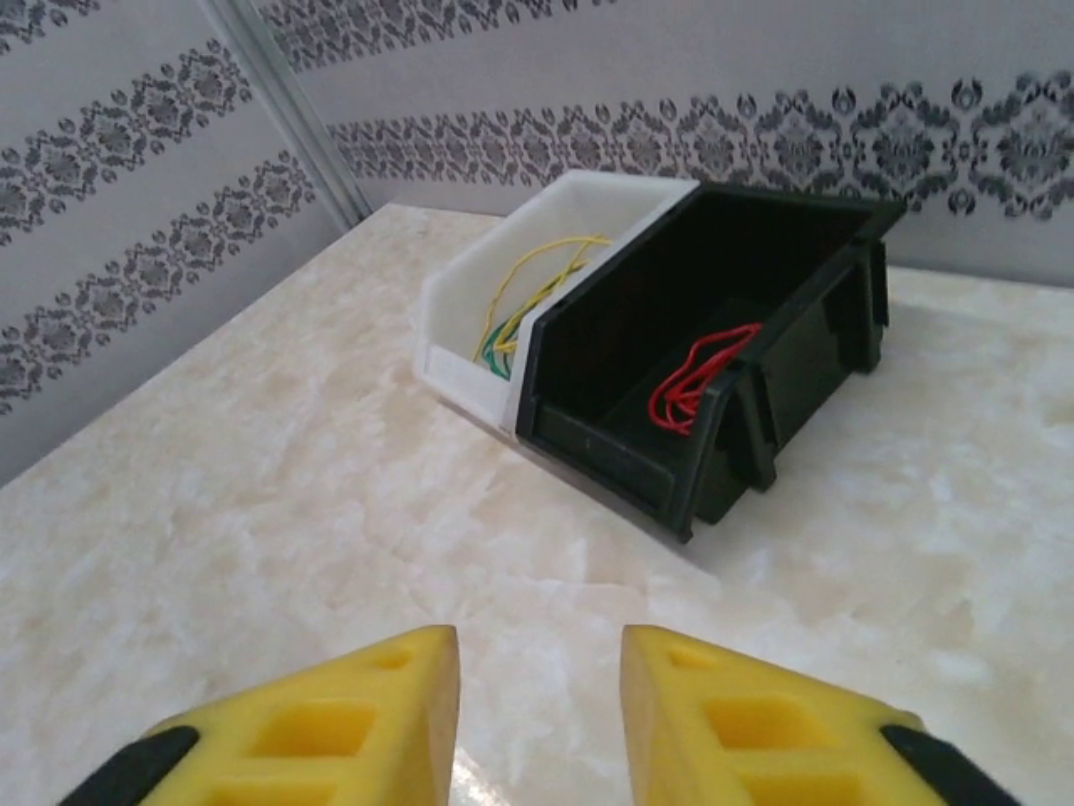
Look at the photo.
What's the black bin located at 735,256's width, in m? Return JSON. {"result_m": 0.129}
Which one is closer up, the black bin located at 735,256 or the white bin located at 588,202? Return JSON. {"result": "black bin"}
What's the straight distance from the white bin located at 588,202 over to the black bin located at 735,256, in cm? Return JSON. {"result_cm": 12.1}
